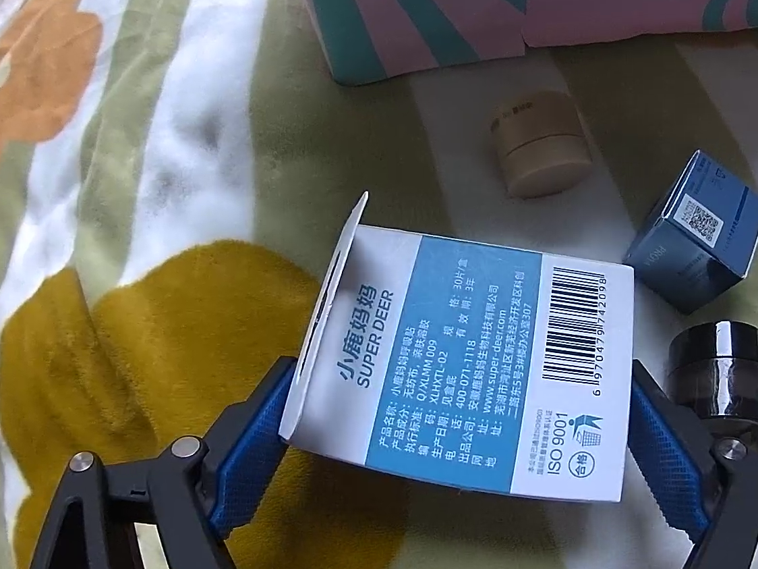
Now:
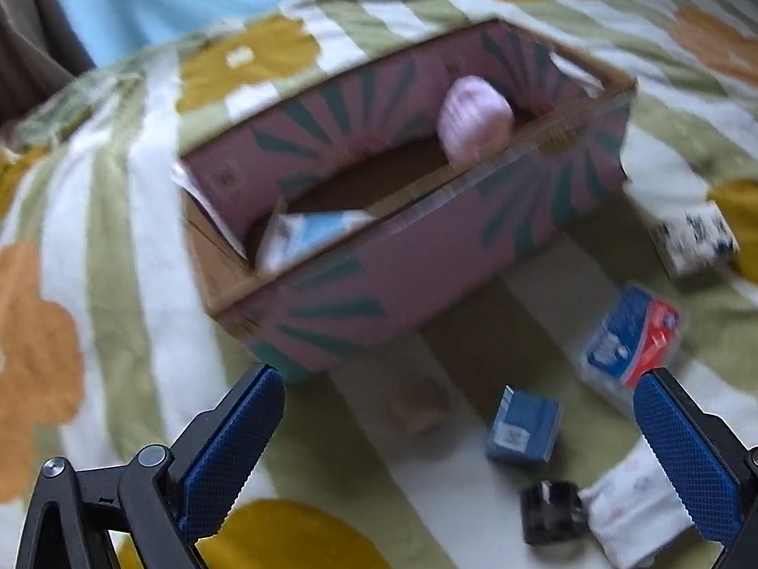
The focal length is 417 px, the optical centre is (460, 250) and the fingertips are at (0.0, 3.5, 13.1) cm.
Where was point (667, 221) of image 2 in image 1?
out of view
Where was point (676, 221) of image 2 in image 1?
out of view
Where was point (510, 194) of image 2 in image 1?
out of view
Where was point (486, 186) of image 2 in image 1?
out of view
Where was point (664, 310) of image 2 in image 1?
out of view
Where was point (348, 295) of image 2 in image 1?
out of view
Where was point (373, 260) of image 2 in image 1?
out of view
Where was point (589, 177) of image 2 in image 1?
out of view
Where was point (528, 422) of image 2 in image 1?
[725, 211]
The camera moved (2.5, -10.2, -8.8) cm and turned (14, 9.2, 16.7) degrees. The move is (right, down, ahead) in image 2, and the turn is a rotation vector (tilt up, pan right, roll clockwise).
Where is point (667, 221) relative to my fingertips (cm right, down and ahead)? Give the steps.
In image 1: out of view, so can't triangulate
Depth by eye ≈ 29.1 cm
Right of the camera ≈ 15.9 cm
Down from the camera ≈ -2.2 cm
From the fingertips = (right, down, depth) − fingertips = (15.9, -2.2, 29.1) − (0.0, 3.5, 13.1) = (15.9, -5.7, 16.0) cm
If I closed now, would that point be between the fingertips? no
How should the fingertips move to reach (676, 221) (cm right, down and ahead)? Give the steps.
In image 1: out of view, so can't triangulate
Depth by eye ≈ 29.0 cm
Right of the camera ≈ 16.7 cm
Down from the camera ≈ -2.2 cm
From the fingertips = (right, down, depth) − fingertips = (16.7, -2.2, 29.0) − (0.0, 3.5, 13.1) = (16.7, -5.7, 15.9) cm
If I closed now, would that point be between the fingertips? no
